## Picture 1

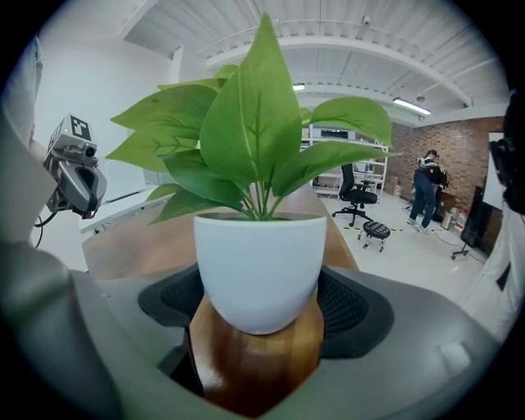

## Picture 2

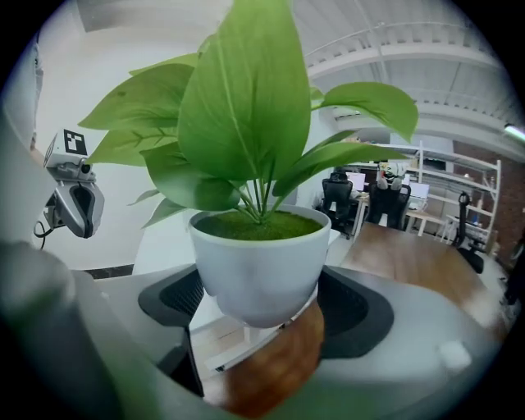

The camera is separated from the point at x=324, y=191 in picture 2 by 1901 mm.
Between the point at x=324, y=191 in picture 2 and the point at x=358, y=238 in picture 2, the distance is 1689 mm.
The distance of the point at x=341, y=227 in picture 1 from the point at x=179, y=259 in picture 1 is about 1988 mm.
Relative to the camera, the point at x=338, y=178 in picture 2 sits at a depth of 1719 mm.
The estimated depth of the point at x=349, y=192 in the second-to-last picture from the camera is 1705 mm.
